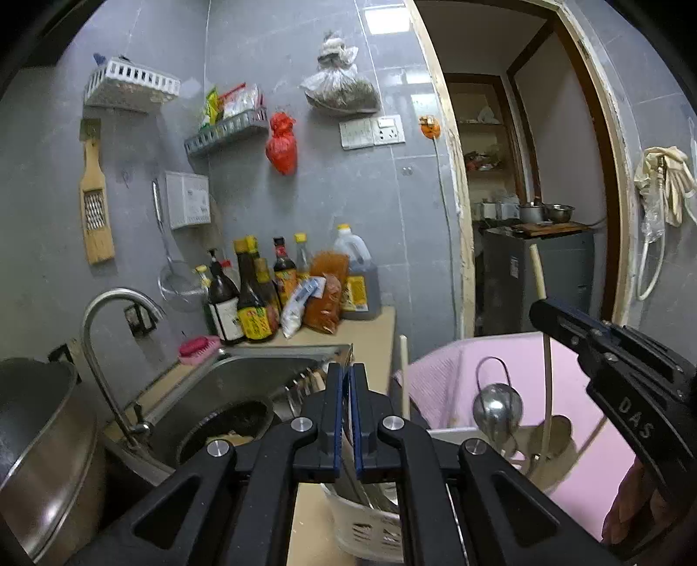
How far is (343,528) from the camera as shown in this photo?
153mm

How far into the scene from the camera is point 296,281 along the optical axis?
76.1 centimetres

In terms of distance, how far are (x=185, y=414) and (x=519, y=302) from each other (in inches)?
53.05

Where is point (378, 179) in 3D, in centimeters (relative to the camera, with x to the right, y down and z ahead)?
(9.4, -33.6, 67.1)

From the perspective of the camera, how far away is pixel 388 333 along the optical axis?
619 millimetres

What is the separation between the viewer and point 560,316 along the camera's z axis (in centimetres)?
11.2

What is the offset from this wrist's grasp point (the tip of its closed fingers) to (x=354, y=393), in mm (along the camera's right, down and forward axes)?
(4, 0, -32)

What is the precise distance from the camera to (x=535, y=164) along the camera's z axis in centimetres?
134.0

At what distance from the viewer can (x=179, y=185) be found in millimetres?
554

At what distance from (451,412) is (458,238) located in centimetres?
50.0

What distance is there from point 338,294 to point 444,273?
311 millimetres

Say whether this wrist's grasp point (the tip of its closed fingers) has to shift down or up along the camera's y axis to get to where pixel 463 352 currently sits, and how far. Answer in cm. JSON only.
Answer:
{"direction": "down", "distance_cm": 5.0}

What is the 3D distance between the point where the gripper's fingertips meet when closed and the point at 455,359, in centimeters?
35.5

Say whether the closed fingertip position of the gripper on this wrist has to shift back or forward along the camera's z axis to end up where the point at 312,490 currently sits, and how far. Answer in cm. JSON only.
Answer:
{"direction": "forward", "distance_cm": 12.3}

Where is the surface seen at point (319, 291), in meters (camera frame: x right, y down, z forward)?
(-0.060, -0.029, 0.667)

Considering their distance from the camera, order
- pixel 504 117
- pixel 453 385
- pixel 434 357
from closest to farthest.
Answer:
pixel 453 385 → pixel 434 357 → pixel 504 117

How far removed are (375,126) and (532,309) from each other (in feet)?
2.239

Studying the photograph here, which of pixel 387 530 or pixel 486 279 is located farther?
pixel 486 279

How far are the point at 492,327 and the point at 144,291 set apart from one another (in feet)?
5.561

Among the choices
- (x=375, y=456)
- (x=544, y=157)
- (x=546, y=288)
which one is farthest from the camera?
(x=544, y=157)

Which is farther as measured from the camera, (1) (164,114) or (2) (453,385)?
(1) (164,114)

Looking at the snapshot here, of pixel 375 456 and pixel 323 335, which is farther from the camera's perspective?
pixel 323 335

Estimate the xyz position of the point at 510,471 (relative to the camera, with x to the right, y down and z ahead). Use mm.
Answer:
(44, 45, 50)

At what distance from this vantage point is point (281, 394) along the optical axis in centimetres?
52.4

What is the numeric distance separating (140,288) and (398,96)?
2.751 feet

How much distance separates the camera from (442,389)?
42.1 centimetres
